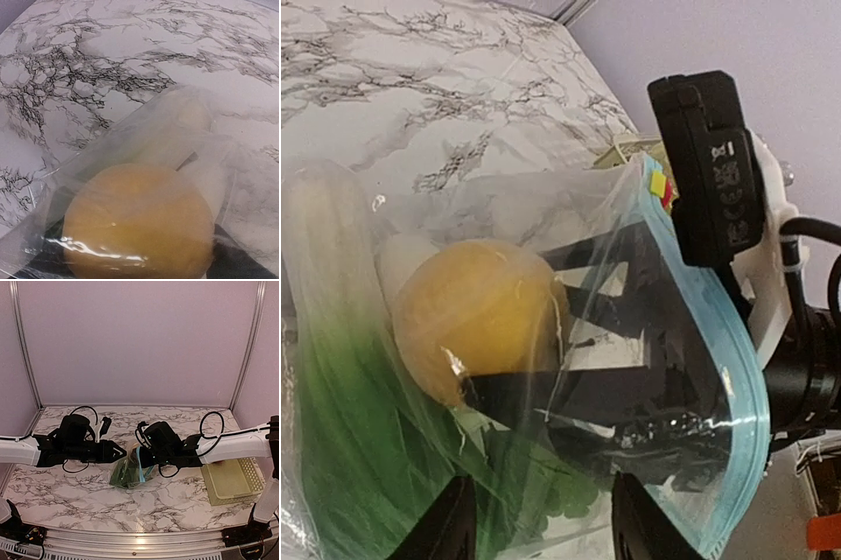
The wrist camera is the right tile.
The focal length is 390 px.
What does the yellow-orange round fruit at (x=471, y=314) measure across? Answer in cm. 7.1 cm
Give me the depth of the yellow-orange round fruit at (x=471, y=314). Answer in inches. 5.5 in
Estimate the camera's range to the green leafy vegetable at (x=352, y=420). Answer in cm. 15.5 cm
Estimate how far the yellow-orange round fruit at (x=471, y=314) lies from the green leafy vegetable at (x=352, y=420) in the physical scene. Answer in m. 0.079 m
